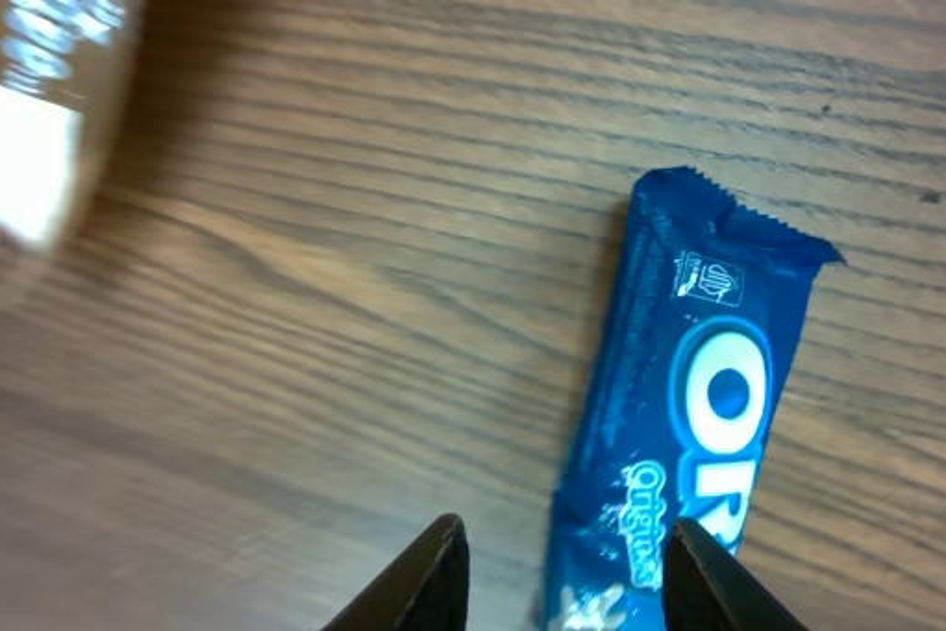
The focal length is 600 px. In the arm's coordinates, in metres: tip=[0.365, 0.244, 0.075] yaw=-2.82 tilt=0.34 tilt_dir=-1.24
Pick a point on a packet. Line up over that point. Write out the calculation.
Packet: at (719, 269)
Going straight down, the gripper lands at: (564, 451)
Error right in the picture ≈ 0.035 m
Error up in the picture ≈ 0.045 m
Picture right, in the arm's axes = (cos(yaw), sin(yaw)) = (cos(-2.82), sin(-2.82)) = (-0.949, -0.316)
Picture up, in the arm's axes = (-sin(yaw), cos(yaw)) = (0.316, -0.949)
Move = error right × picture right + error up × picture up = 0.035 × (-0.949, -0.316) + 0.045 × (0.316, -0.949) = (-0.019, -0.054) m
Goal = tip + move = (0.365, 0.244) + (-0.019, -0.054) = (0.346, 0.190) m
Distance to move = √((-0.019)² + (-0.054)²) = 0.057 m
Lined up to begin with (within 0.02 m)? 0.057 ≥ 0.02, so no
